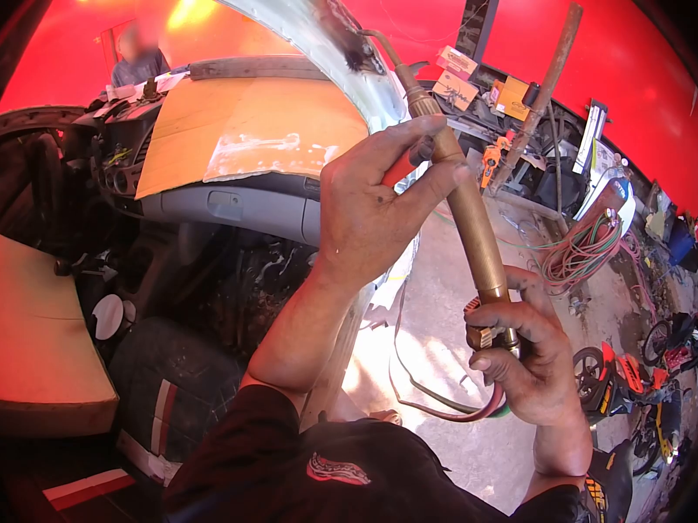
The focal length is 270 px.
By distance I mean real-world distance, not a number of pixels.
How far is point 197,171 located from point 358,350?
1335 mm

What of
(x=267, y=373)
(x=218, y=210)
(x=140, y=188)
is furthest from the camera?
(x=218, y=210)

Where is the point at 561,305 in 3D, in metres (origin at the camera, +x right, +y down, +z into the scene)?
(2.068, 0.400, 1.955)

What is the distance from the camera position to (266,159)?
0.405 metres

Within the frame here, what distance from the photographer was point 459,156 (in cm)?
17.6

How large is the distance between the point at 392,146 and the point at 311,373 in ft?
0.867

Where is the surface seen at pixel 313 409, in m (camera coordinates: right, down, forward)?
(-0.114, 0.494, 0.789)

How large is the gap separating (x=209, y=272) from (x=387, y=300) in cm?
99.5

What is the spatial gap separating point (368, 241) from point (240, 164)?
1.108ft

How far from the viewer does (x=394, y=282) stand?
1379 millimetres

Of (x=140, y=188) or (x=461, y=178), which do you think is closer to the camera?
(x=461, y=178)

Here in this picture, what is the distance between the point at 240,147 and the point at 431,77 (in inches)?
103.46

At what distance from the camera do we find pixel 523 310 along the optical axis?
15.7cm

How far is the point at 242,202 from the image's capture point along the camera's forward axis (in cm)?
57.2

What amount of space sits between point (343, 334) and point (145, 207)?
79.4 centimetres

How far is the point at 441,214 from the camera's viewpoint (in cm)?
233.9

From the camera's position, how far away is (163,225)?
780 mm

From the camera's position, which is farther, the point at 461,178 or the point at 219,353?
the point at 219,353

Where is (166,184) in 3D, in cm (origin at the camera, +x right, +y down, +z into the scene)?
(-35.9, -15.9, 42.1)

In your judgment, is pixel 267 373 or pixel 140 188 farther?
pixel 140 188

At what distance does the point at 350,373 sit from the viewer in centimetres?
143.0

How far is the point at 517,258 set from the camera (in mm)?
2232

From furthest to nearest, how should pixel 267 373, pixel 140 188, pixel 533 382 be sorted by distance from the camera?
pixel 140 188, pixel 267 373, pixel 533 382
